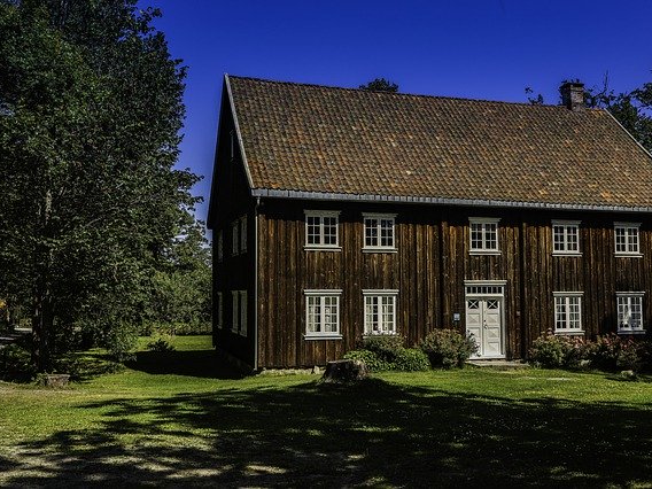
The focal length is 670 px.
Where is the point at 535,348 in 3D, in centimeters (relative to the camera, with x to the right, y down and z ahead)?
(804, 398, 2572)

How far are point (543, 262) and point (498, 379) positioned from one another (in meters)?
7.54

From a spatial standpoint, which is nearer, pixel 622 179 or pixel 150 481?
pixel 150 481

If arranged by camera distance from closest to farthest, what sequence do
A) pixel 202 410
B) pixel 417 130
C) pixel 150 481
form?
pixel 150 481, pixel 202 410, pixel 417 130

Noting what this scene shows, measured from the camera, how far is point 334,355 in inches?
921

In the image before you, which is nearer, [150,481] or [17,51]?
[150,481]

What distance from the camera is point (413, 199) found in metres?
24.1

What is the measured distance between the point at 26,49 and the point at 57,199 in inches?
358

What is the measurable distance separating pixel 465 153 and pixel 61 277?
630 inches

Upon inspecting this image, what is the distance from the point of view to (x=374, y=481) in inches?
361

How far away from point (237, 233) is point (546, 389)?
14240 millimetres

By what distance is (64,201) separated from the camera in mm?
22400

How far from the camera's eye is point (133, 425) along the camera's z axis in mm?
13268

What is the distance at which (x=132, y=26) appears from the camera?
37.3 metres

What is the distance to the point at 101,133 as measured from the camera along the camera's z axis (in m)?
23.6

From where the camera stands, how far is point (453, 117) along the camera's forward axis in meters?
29.7

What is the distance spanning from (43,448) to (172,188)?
70.5 ft

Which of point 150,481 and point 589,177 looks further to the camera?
point 589,177

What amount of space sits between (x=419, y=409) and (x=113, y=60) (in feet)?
93.9

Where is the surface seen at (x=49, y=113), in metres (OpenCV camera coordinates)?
(-8.90, -4.24, 21.94)

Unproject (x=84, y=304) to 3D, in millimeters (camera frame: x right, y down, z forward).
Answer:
(-7944, 1981, 22356)

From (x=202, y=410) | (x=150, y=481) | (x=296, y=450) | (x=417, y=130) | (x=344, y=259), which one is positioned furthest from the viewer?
(x=417, y=130)

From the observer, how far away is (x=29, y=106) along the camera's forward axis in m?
24.7
